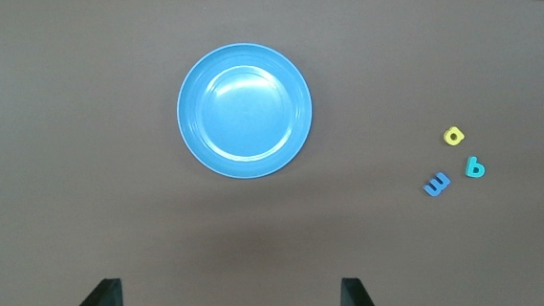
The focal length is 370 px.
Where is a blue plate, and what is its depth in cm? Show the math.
Location: (244, 104)
Opposite edges: (244, 43), (244, 178)
Apparent span = 178 − 43 = 135 px
Real span ≈ 19.8 cm
Distance = focal length × real span ÷ apparent span = 370 × 19.8 ÷ 135 = 54.3 cm
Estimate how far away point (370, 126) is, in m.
0.564
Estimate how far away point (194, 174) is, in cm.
57.7
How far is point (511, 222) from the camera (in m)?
0.576
